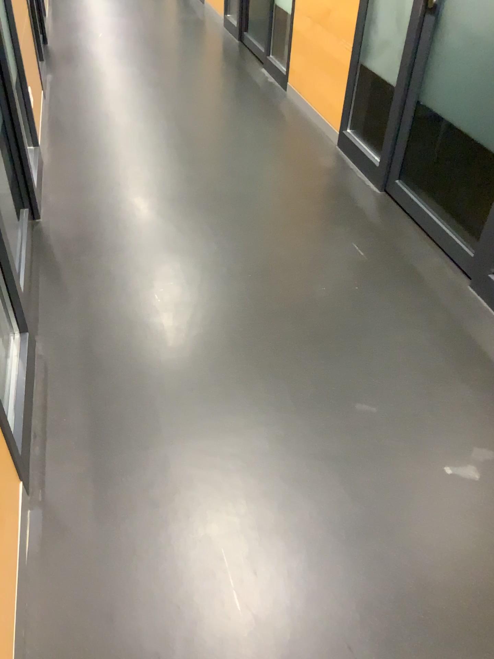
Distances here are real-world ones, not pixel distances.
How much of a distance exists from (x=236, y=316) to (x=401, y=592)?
3.73ft

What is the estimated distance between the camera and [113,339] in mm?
2016

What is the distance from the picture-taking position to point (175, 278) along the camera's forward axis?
7.64 feet

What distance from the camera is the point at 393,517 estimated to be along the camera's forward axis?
1513 mm

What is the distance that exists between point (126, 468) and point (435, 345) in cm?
121

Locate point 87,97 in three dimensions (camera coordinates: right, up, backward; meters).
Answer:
(-1.18, 1.67, -4.09)

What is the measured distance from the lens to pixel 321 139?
3.60 meters

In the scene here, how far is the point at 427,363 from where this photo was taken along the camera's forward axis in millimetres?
1999

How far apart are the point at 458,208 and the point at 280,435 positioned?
1812mm

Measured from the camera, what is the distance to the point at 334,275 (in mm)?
2402

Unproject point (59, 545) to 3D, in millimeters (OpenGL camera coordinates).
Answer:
(-479, -572, -1406)

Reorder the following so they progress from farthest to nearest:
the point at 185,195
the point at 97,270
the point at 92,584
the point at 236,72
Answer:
the point at 236,72 > the point at 185,195 > the point at 97,270 > the point at 92,584

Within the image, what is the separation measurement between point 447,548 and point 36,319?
1.55 meters

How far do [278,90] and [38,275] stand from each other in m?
2.84

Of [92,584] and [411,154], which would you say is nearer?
[92,584]

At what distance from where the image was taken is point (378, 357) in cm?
201

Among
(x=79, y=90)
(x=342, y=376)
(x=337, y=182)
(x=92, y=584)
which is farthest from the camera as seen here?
(x=79, y=90)

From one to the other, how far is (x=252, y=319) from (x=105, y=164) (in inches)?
62.5

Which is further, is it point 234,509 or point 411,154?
point 411,154

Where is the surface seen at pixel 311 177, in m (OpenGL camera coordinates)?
(0.37, 0.83, -3.15)

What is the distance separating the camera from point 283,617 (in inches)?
51.0

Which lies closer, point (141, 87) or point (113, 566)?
point (113, 566)

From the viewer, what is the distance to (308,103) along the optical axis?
3904mm
